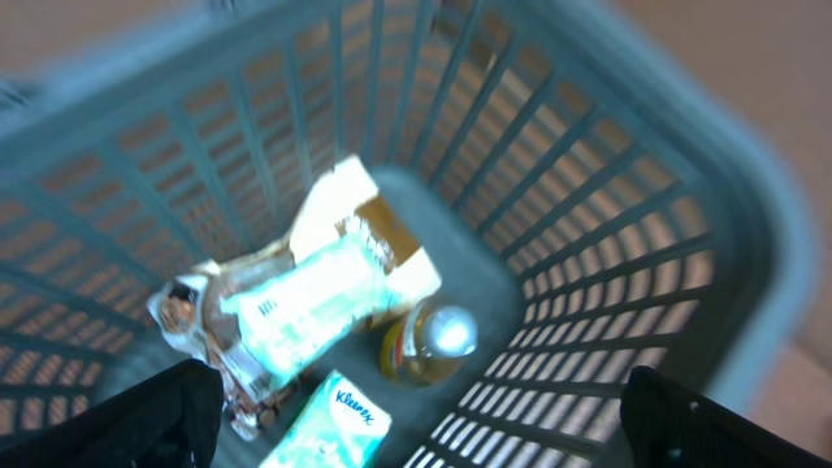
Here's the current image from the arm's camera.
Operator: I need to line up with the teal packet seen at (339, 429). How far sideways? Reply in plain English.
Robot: 48 mm left to line up with the teal packet seen at (339, 429).
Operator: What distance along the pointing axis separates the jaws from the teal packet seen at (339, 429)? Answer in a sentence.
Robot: It's 112 mm.
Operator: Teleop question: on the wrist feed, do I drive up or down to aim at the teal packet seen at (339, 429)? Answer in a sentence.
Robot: Move the hand down.
